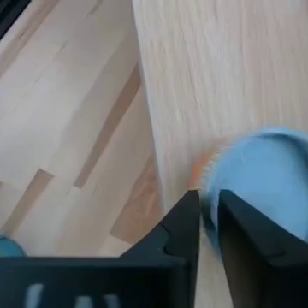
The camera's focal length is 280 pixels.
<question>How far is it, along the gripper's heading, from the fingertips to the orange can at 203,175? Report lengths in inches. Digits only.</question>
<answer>0.4</answer>
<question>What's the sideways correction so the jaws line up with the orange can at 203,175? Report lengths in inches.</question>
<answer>left 0.1</answer>
